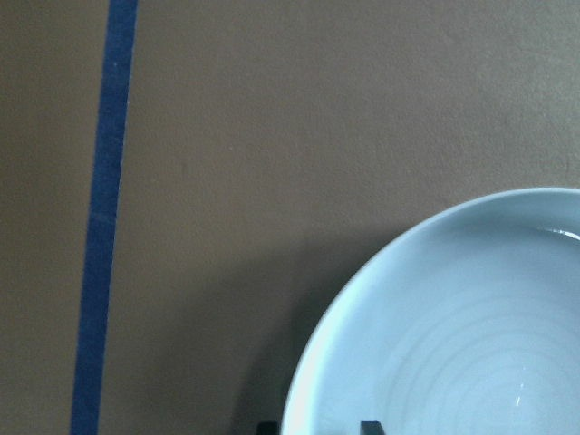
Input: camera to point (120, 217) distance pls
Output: 15.8 cm
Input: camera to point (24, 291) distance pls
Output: 15.6 cm
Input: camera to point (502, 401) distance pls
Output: 16.8 cm
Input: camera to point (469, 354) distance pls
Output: 16.6 cm
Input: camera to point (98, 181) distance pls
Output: 15.6 cm
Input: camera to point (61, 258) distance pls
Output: 15.6 cm
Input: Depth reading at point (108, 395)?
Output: 16.0 cm
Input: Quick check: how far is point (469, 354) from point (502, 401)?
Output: 2.4 cm
